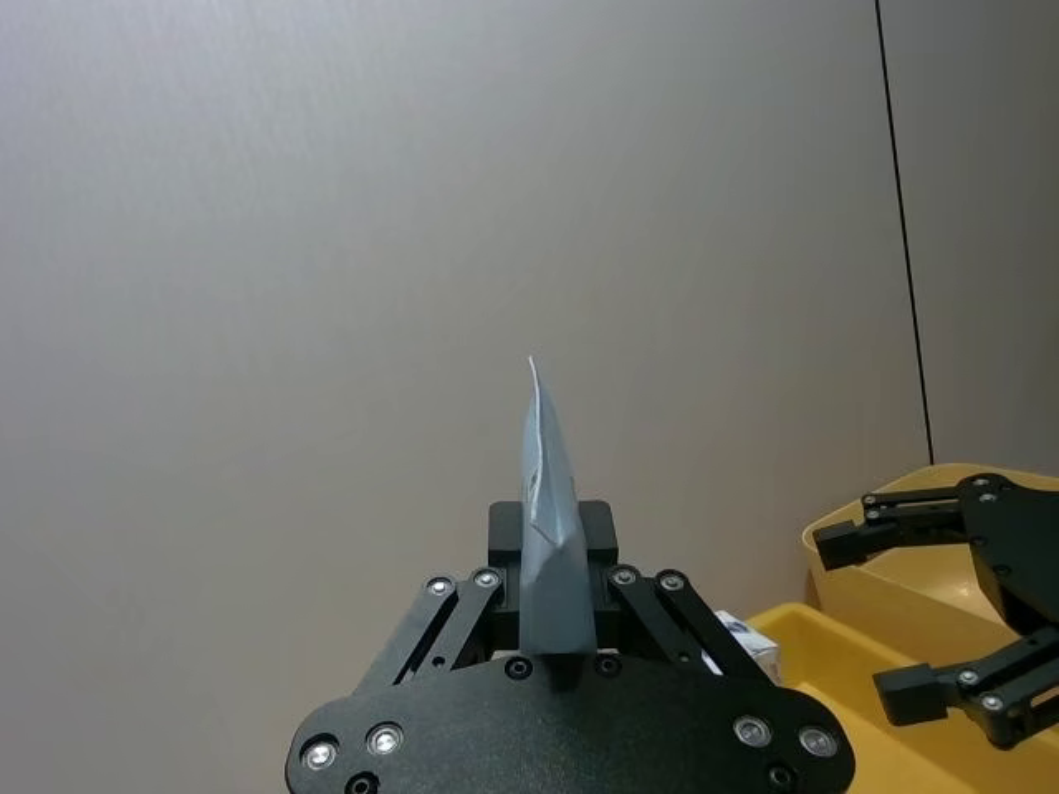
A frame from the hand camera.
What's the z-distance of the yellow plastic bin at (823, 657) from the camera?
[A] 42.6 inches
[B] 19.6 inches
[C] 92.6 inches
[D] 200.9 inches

B

